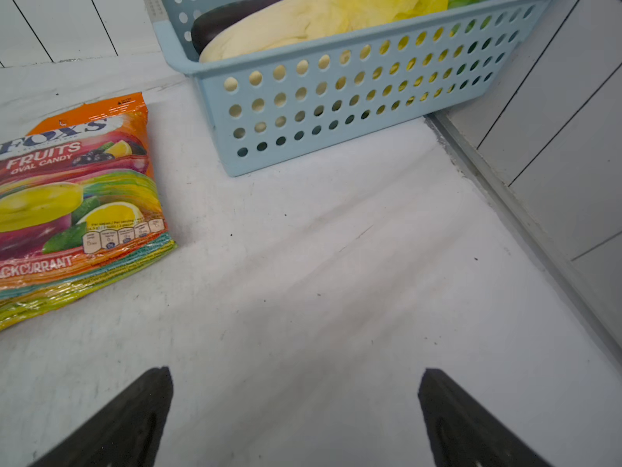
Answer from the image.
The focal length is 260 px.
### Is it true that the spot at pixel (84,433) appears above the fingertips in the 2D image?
no

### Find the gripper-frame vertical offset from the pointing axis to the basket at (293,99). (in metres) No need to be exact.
up by 0.08m

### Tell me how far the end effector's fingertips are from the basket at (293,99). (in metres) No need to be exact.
0.15m

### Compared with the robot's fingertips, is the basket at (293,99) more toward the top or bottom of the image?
top

